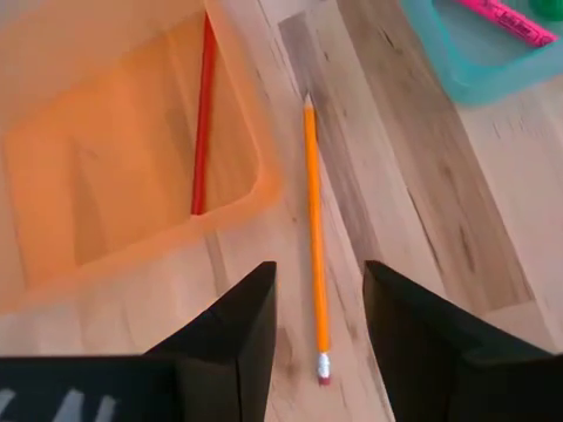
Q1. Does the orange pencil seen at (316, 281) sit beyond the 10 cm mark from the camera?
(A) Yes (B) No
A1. A

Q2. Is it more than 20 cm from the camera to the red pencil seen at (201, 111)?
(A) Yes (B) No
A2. A

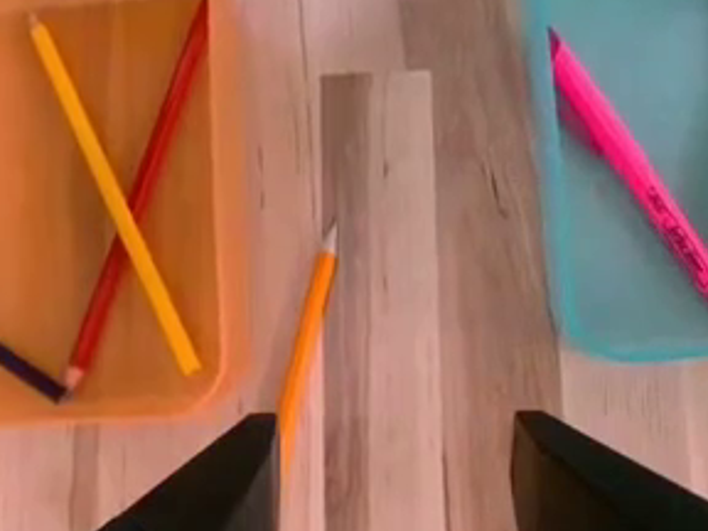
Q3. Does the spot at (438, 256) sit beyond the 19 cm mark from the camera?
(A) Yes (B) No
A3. A

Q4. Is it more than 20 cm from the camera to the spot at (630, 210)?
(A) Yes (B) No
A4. A

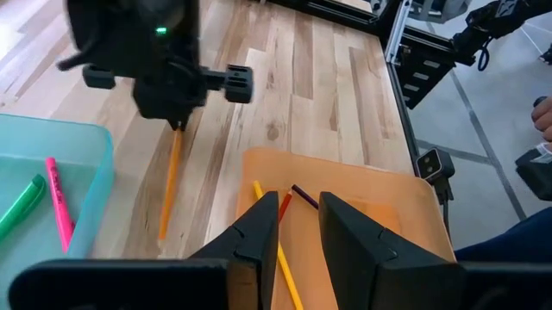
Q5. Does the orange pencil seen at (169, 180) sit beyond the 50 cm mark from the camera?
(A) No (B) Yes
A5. A

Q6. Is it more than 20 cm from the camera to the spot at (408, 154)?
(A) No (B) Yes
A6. B

